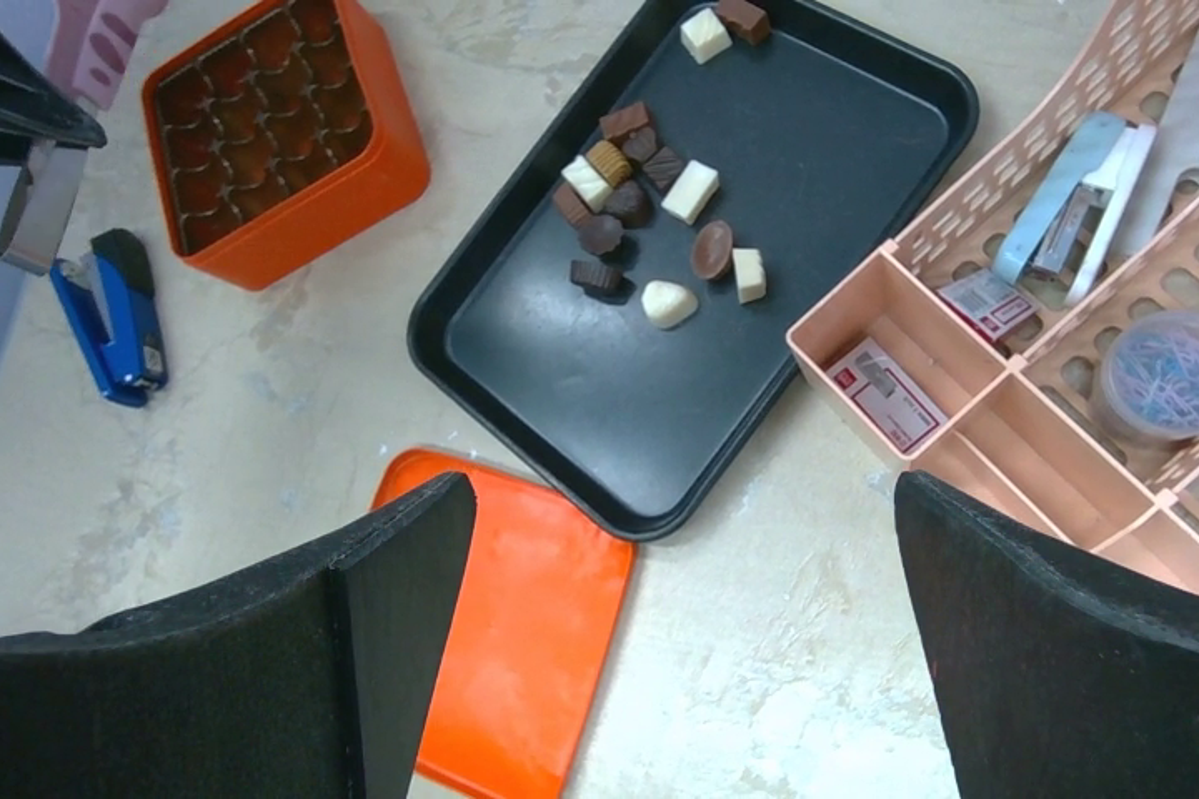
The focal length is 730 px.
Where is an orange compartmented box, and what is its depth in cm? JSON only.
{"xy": [280, 124], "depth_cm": 53.4}
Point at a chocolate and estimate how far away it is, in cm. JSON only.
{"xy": [713, 248], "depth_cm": 44.2}
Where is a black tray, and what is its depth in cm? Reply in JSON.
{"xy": [830, 117], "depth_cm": 46.3}
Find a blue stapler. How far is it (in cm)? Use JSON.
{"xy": [104, 287], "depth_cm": 56.8}
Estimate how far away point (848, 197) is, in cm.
44.8
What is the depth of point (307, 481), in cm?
51.3
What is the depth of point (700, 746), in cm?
40.6
